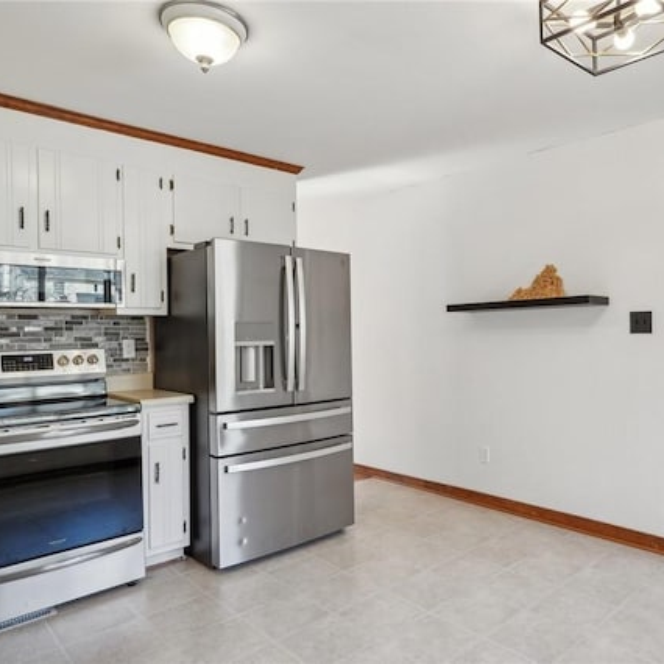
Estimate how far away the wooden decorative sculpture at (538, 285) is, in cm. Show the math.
Edge pixels: (509, 296), (565, 292)
True size ≈ 36.2 cm
Apparent size = √((565 − 509)² + (296 − 292)²) = 56 px
Focal length ≈ 570 px
Distance = focal length × true size / apparent size = 570 × 36.2 / 56 = 368.5 cm
